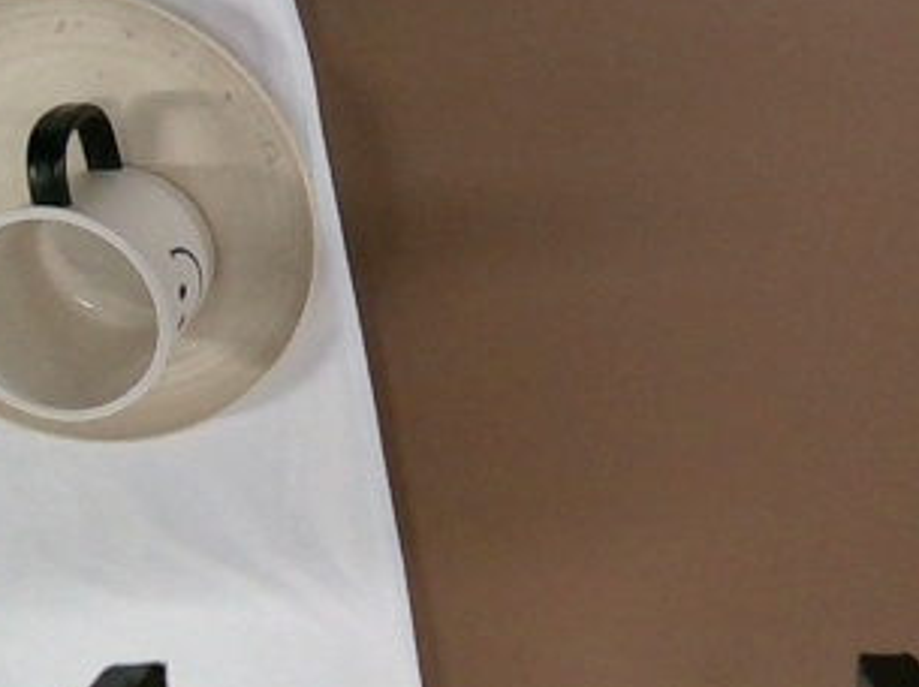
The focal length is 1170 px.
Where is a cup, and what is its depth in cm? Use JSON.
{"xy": [73, 293], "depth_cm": 57.4}
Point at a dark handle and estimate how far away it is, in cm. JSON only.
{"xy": [64, 122], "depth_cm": 49.4}
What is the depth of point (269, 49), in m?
0.538
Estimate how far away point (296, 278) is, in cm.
56.7
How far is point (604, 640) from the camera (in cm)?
65.4
